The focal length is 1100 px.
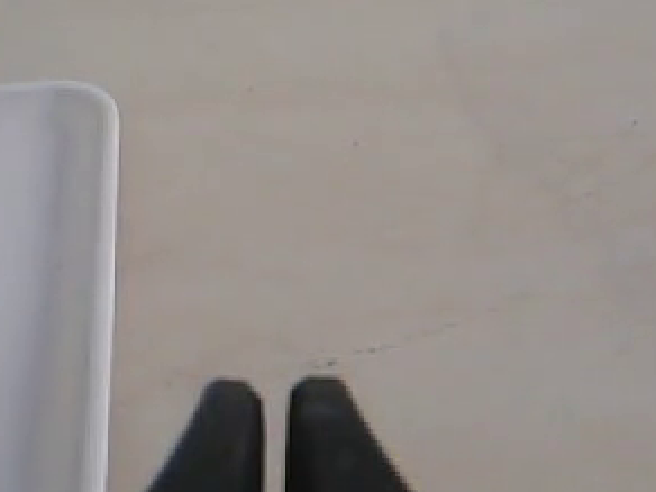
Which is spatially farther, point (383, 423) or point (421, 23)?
point (421, 23)

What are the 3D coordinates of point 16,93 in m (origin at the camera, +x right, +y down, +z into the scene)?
(-0.130, -0.064, 0.457)

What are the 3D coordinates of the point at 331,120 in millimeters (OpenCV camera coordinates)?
(1, -50, 438)

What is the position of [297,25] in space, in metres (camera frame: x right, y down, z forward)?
(-0.014, -0.100, 0.496)

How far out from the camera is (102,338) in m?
0.344

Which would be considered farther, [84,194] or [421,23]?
[421,23]

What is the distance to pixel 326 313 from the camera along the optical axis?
0.356 m

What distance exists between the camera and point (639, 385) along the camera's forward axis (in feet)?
1.085

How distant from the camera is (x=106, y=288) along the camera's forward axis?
1.186 feet

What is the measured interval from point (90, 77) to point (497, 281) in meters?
0.207

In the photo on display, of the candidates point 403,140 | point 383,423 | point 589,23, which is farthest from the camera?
point 589,23

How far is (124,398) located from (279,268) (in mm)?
71

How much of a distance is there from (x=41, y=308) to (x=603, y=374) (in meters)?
0.178

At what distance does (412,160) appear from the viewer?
41.6 cm

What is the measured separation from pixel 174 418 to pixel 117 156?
0.425ft

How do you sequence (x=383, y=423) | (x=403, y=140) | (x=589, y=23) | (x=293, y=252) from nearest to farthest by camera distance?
(x=383, y=423), (x=293, y=252), (x=403, y=140), (x=589, y=23)

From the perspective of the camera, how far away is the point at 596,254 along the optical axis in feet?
1.225

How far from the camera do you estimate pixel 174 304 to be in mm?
360

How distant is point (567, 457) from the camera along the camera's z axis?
31.2 centimetres

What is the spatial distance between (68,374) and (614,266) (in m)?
0.179

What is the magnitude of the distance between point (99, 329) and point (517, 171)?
0.163 m

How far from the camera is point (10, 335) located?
0.355 meters
